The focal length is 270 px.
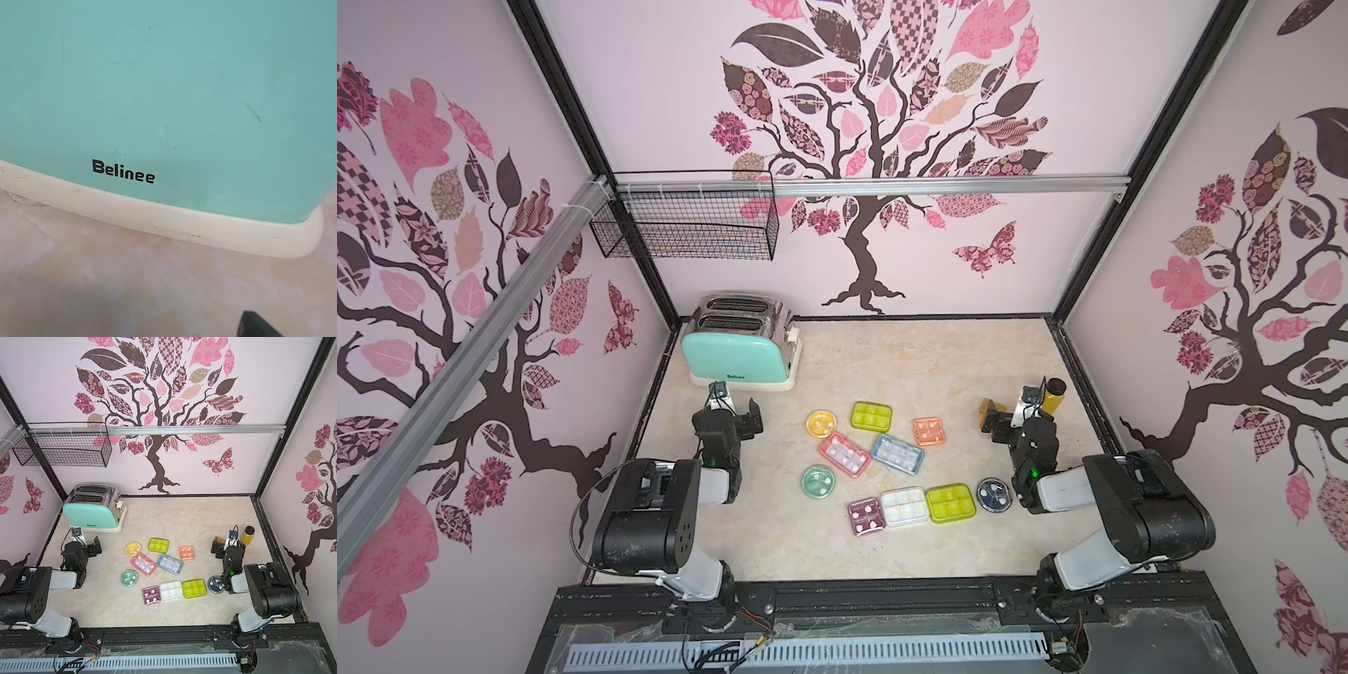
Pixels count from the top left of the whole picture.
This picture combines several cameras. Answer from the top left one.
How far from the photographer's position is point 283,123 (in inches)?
5.29

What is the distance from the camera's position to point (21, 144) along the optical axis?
0.551ft

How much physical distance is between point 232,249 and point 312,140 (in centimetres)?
9.7

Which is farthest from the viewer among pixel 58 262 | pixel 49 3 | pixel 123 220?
pixel 123 220

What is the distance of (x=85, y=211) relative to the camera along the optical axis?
200mm

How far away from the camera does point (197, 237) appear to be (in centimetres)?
20.4

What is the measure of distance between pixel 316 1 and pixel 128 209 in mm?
143

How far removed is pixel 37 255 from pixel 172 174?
0.114 meters

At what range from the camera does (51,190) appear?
0.192 metres

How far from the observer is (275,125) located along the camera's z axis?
0.135m

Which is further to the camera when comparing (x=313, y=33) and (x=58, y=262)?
(x=58, y=262)

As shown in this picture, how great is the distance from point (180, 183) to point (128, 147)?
0.134 feet

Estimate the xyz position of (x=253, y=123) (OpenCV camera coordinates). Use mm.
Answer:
(36, -19, 135)

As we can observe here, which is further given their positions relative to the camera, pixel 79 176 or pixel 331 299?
pixel 331 299

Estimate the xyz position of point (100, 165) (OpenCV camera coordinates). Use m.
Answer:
(-0.045, -0.002, 0.169)

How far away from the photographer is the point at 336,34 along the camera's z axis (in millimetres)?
111

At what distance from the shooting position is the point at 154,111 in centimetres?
13.4
